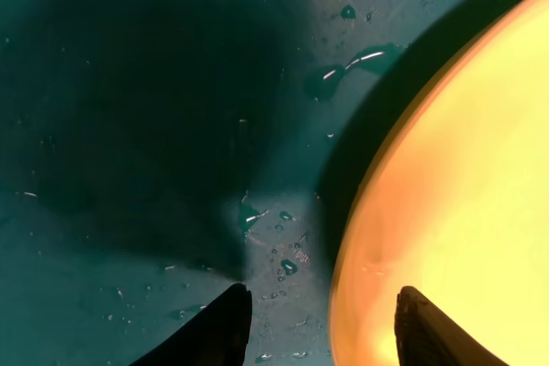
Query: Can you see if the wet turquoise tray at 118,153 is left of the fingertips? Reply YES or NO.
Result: YES
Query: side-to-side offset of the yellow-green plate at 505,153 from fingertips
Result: Right 5.7 centimeters
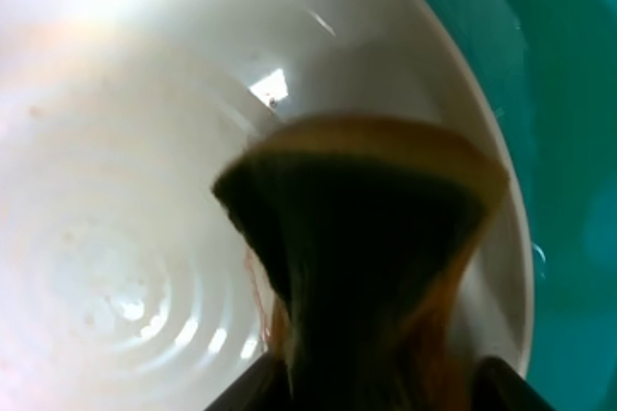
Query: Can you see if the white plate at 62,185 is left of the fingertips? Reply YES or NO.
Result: YES
